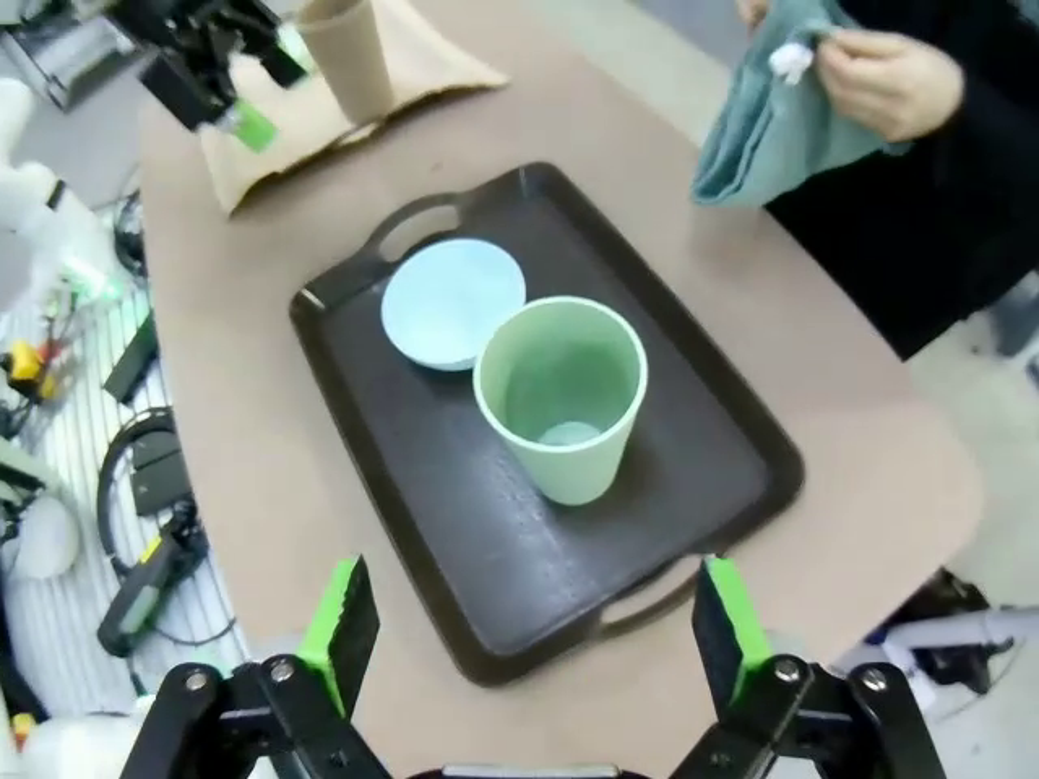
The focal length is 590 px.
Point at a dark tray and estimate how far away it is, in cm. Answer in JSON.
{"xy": [517, 572], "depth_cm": 41.6}
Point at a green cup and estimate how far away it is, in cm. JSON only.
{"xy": [560, 374], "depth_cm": 38.0}
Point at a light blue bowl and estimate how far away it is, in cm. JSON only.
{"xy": [460, 288], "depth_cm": 45.3}
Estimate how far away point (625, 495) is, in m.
0.429
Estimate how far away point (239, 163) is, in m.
0.629
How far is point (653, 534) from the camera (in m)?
0.416
